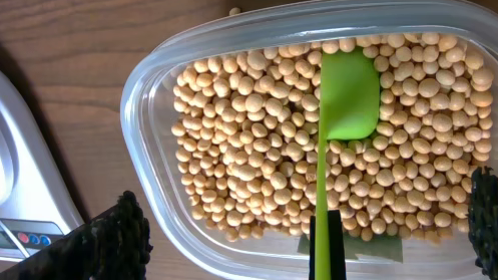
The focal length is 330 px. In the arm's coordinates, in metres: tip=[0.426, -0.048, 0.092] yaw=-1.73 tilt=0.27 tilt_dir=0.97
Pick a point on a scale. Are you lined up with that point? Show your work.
Scale: at (28, 213)
Going straight down, the gripper lands at: (324, 143)
Offset right in the picture ≈ -0.253 m
Offset up in the picture ≈ -0.115 m
Picture right, in the arm's axes = (cos(yaw), sin(yaw)) = (cos(-1.73), sin(-1.73)) = (-0.159, -0.987)
Picture up, in the arm's axes = (-sin(yaw), cos(yaw)) = (0.987, -0.159)
Move = offset right × picture right + offset up × picture up = -0.253 × (-0.159, -0.987) + (-0.115) × (0.987, -0.159) = (-0.073, 0.268) m
Target = tip + move = (0.426, -0.048) + (-0.073, 0.268) = (0.353, 0.220) m
Distance to move = √((-0.073)² + 0.268²) = 0.278 m
Lined up (within 0.02 m)? 0.278 ≥ 0.02, so no
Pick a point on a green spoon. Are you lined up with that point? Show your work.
Green spoon: at (349, 117)
Going straight down, the gripper lands at: (324, 143)
Offset right in the picture ≈ 0.011 m
Offset up in the picture ≈ 0.014 m
Picture right, in the arm's axes = (cos(yaw), sin(yaw)) = (cos(-1.73), sin(-1.73)) = (-0.159, -0.987)
Picture up, in the arm's axes = (-sin(yaw), cos(yaw)) = (0.987, -0.159)
Move = offset right × picture right + offset up × picture up = 0.011 × (-0.159, -0.987) + 0.014 × (0.987, -0.159) = (0.012, -0.013) m
Target = tip + move = (0.426, -0.048) + (0.012, -0.013) = (0.438, -0.061) m
Distance to move = √(0.012² + (-0.013)²) = 0.018 m
Lined up (within 0.02 m)? 0.018 < 0.02, so yes
